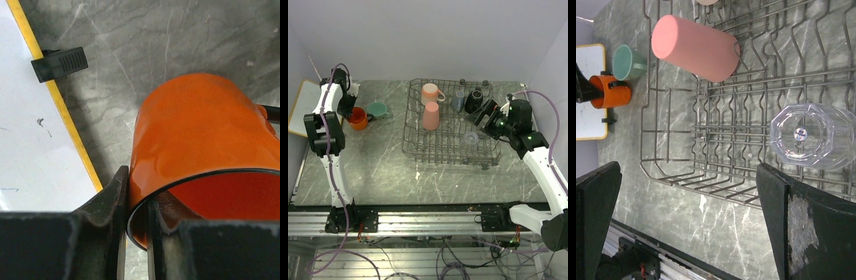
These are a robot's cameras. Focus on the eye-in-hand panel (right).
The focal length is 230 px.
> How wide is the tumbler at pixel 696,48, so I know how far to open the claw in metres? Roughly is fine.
approximately 0.07 m
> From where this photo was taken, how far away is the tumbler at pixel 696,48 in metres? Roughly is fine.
approximately 0.33 m
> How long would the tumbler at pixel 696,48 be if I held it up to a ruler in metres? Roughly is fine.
approximately 0.15 m
